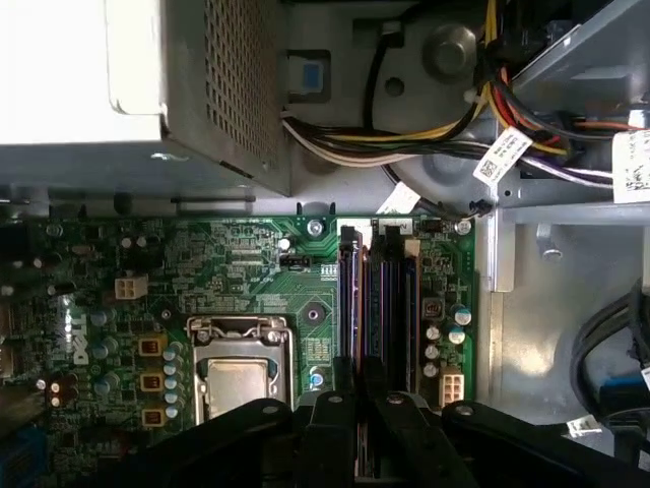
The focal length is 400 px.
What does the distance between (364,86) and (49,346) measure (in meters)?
0.211

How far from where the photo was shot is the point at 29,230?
0.663 ft

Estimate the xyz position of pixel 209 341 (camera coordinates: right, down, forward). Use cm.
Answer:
(-5.8, 4.6, 20.1)

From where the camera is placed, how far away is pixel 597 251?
0.213 metres

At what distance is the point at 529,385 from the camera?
0.720 feet

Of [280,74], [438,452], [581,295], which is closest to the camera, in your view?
[438,452]

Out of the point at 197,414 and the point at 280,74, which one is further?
the point at 197,414

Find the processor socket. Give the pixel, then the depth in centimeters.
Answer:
(235, 382), 20.0 centimeters

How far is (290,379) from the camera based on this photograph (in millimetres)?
202

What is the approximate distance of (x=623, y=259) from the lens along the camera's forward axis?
8.38 inches

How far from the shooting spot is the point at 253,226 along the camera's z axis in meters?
0.200

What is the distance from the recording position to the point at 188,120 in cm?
6.4

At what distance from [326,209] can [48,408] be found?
17.9cm

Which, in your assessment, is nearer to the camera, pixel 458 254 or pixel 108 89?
pixel 108 89

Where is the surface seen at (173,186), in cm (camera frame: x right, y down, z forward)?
(-5.2, -2.1, 13.8)

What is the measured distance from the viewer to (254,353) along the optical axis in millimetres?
200

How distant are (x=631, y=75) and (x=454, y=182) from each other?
0.083 meters

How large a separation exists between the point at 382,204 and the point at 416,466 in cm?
14.2
